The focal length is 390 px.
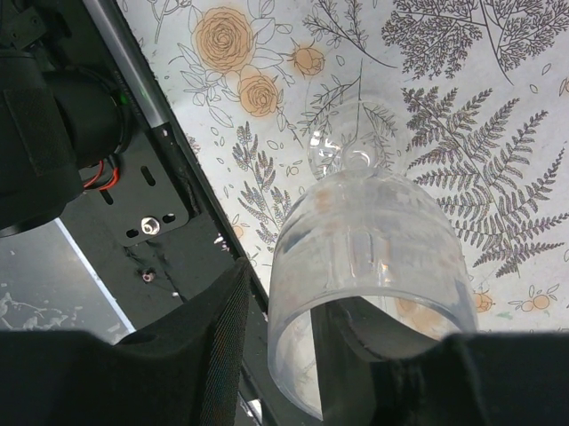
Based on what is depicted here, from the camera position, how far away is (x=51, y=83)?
0.721 ft

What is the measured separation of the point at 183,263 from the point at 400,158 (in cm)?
18.7

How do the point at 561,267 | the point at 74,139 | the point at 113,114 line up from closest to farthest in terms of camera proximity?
the point at 74,139, the point at 113,114, the point at 561,267

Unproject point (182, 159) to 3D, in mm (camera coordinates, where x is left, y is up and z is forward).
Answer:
(75, 40, 283)

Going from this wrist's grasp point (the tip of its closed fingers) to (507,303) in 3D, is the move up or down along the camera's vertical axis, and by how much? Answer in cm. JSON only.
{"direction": "down", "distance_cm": 5.0}

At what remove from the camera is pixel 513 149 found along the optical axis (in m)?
0.252

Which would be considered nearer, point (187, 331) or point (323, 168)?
point (187, 331)

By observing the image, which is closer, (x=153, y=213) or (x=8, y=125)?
(x=8, y=125)

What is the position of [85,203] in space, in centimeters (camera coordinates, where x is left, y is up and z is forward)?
(15.8, 0.7, 30.2)

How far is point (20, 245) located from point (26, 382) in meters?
0.365

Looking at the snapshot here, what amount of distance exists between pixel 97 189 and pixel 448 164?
0.254 m

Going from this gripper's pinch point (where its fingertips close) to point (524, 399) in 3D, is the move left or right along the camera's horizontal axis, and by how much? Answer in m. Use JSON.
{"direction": "right", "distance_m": 0.021}

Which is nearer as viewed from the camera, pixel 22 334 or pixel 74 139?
pixel 22 334

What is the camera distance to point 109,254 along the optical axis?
1.043ft

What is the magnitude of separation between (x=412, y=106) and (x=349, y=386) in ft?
0.728

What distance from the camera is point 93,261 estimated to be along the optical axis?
0.323 m

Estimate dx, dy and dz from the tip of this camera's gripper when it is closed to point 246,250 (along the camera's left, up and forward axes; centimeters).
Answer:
(2.8, -1.0, 15.5)

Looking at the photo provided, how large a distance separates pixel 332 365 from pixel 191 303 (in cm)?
3.8

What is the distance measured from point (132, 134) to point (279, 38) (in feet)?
0.396

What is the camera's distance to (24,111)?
0.513 ft

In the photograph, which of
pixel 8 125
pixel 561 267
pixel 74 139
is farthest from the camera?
pixel 561 267

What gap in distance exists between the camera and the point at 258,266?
1.011 ft

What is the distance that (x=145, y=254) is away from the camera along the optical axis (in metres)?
0.313

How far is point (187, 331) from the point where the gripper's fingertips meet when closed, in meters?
0.075

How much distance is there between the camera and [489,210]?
26.9 centimetres

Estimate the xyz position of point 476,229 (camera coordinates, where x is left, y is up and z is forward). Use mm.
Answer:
(-137, -12, 274)

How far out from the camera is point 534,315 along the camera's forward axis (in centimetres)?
29.4
